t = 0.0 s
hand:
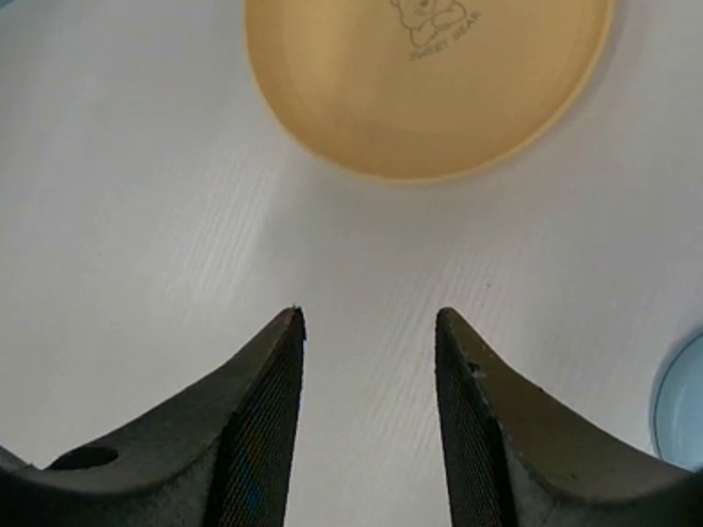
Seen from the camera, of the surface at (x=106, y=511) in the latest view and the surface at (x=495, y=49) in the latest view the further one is the surface at (x=495, y=49) in the latest view.
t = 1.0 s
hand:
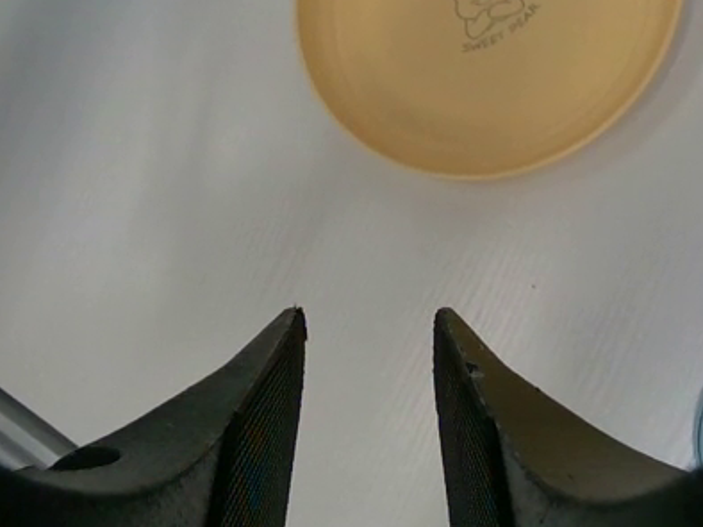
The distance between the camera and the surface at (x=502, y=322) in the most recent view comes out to 36.0 centimetres.
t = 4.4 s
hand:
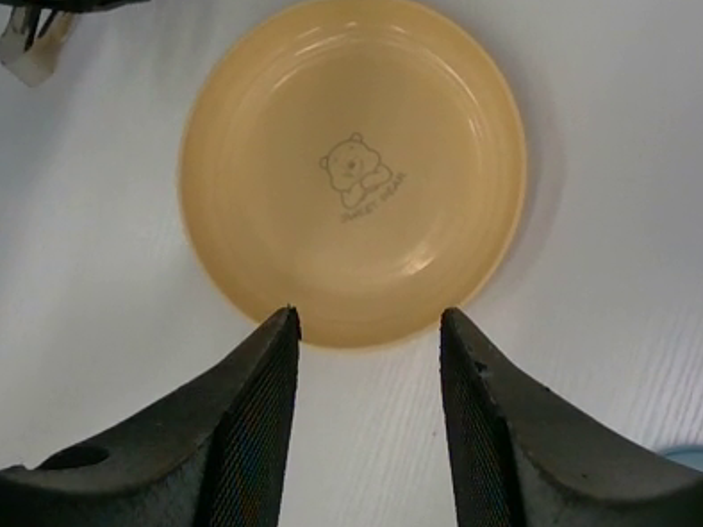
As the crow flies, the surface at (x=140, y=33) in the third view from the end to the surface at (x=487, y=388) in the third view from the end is 40.3 centimetres.
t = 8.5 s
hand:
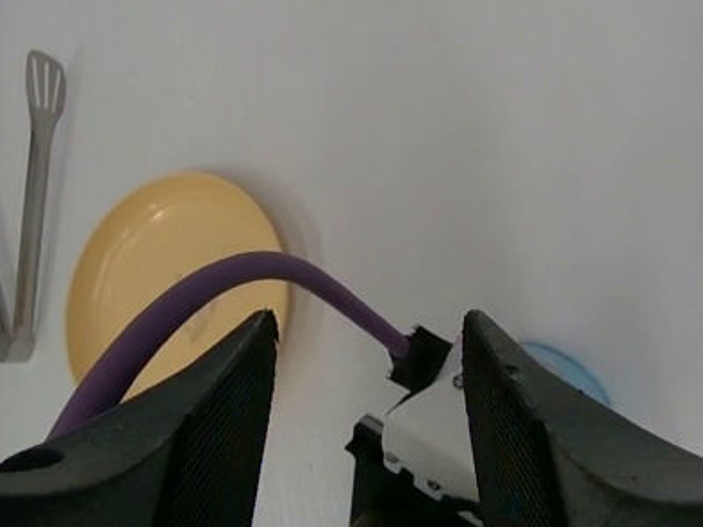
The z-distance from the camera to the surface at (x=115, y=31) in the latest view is 63.2 centimetres.
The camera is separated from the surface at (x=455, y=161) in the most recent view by 46.8 centimetres.
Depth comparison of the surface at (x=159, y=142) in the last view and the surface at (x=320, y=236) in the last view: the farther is the surface at (x=159, y=142) in the last view.
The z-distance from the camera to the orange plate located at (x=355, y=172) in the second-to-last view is 40.2 centimetres.
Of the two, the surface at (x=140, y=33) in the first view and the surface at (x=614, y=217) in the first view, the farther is the surface at (x=140, y=33) in the first view.
